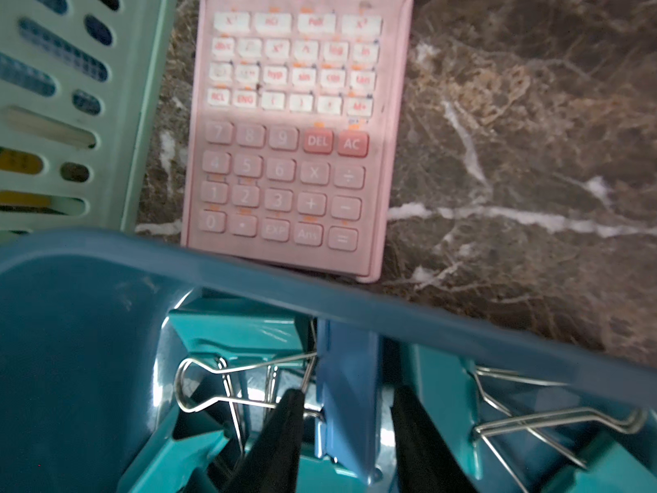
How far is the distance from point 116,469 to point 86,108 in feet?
0.45

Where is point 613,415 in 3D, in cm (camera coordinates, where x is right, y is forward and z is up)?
(10.6, 9.7, -5.9)

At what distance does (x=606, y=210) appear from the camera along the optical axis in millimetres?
98

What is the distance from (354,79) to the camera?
97 mm

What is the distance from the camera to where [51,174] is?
102mm

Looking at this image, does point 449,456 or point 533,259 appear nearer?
point 449,456

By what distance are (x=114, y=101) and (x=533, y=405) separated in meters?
0.20

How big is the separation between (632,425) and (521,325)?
1.95 inches

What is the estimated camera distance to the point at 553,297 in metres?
0.10

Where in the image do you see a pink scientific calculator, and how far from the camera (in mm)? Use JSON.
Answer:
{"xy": [290, 171], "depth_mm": 103}

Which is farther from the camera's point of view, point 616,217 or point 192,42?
point 192,42

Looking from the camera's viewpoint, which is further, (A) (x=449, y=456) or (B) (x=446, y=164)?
(B) (x=446, y=164)

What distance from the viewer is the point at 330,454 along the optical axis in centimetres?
10.6

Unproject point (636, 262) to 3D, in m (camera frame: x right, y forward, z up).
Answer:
(0.115, 0.097, -0.006)

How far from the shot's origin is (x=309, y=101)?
0.330 feet

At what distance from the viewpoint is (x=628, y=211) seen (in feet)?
0.32

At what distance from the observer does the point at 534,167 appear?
0.10 metres

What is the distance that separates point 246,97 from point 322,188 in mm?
42
